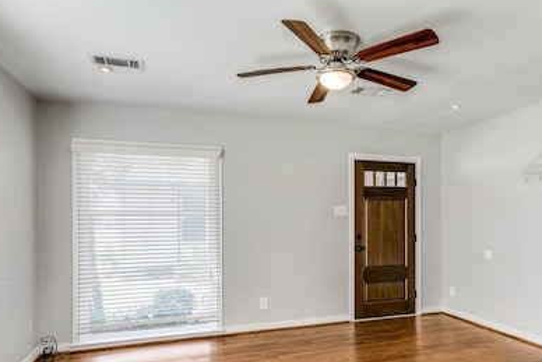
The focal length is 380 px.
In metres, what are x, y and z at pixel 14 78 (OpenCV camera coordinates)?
(-2.10, -0.82, 3.40)

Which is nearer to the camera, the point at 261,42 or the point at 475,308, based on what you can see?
the point at 261,42

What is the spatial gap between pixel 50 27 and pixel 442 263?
496 centimetres

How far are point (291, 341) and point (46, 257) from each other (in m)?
2.60

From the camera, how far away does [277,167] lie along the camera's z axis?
460 cm

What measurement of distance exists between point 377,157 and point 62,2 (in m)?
3.76

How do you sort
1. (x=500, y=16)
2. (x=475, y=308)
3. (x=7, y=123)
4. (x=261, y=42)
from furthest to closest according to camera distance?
(x=475, y=308) → (x=7, y=123) → (x=261, y=42) → (x=500, y=16)

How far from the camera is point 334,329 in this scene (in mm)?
4370

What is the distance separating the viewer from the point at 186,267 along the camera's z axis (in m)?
4.19

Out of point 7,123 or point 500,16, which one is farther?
point 7,123

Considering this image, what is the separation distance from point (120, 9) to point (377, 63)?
175 cm

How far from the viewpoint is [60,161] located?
157 inches

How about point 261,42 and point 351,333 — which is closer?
point 261,42

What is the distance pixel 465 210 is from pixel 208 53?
3.78 metres

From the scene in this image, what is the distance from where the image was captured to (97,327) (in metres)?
3.88

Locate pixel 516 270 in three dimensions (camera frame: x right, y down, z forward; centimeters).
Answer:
(272, 99, 401)

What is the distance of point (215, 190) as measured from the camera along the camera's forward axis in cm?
434

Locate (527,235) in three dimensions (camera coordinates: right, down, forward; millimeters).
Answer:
(2745, 586, 3903)

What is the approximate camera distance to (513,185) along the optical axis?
4.13m

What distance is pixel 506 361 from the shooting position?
325 centimetres

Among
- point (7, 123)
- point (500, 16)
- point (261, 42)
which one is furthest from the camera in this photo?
point (7, 123)

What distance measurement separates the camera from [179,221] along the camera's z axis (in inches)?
166

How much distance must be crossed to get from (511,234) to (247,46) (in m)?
3.51
